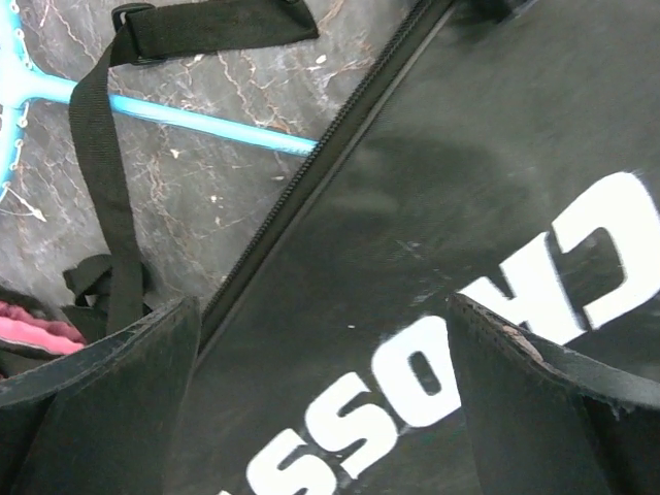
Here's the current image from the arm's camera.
* **the surface at (63, 114) or the surface at (621, 446) farther away:** the surface at (63, 114)
* **distance the surface at (621, 446) to the surface at (457, 407):** 5.8 inches
* **the surface at (177, 421) range from camera:** 4.9 inches
* **depth at the surface at (320, 459):** 8.5 inches
* **the surface at (411, 66) camera range:** 5.9 inches
